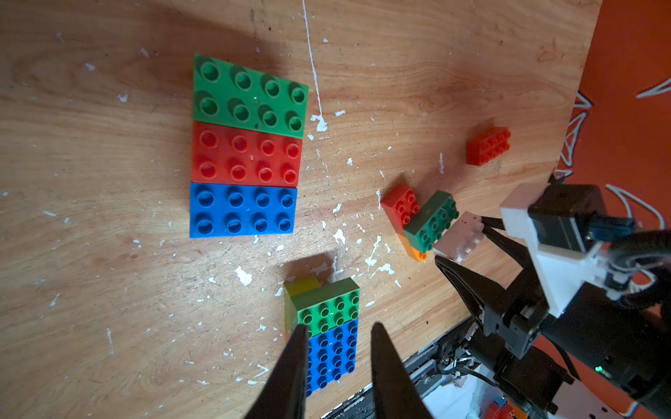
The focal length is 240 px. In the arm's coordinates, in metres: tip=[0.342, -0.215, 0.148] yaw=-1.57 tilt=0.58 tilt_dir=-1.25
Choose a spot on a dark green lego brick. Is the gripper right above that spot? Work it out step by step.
Dark green lego brick: pixel (241, 98)
Spot straight below the gripper: (258, 227)
Gap right in the picture ≈ -0.011 m
Gap up in the picture ≈ 0.091 m
Picture right, in the arm's axes = (cos(yaw), sin(yaw)) = (cos(-1.57), sin(-1.57)) = (0.001, -1.000)
Picture up, in the arm's axes = (-sin(yaw), cos(yaw)) = (1.000, 0.001)
Move = gap right × picture right + gap up × picture up = -0.011 × (0.001, -1.000) + 0.091 × (1.000, 0.001) = (0.091, 0.011) m
Goal = tip + move = (0.342, -0.215) + (0.091, 0.011) = (0.433, -0.204) m
Distance to move = √(0.091² + 0.011²) = 0.092 m
Lined up (within 0.02 m)? 0.092 ≥ 0.02, so no
